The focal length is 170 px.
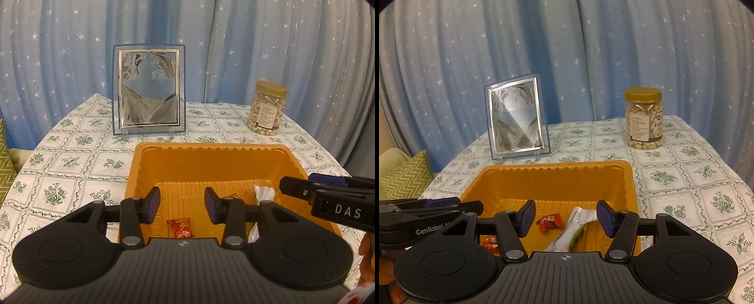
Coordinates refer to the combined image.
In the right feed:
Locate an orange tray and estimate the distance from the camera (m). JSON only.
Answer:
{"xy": [557, 167], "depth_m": 0.283}

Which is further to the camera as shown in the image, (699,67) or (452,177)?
(699,67)

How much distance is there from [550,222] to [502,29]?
71.6 centimetres

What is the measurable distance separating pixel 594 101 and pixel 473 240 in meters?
0.636

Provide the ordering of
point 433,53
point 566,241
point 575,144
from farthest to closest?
point 433,53 → point 575,144 → point 566,241

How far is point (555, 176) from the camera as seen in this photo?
0.289 m

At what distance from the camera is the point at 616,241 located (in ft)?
0.216

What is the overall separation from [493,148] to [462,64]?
0.509 meters

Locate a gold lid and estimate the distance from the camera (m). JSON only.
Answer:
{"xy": [643, 95], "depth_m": 0.345}

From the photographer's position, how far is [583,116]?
64.9cm

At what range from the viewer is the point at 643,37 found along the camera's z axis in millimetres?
469

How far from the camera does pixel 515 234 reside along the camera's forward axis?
0.234 feet

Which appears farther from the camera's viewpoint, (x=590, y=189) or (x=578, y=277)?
(x=590, y=189)

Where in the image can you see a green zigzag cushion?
[406,177]

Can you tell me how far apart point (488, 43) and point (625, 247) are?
0.798m

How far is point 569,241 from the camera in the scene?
0.689ft

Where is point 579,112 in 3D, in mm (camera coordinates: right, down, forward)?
(51, -185, 643)

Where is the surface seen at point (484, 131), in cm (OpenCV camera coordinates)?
(-41.0, -15.3, 80.2)

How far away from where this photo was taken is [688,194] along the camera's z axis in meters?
0.251

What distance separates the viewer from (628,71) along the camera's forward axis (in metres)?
0.591
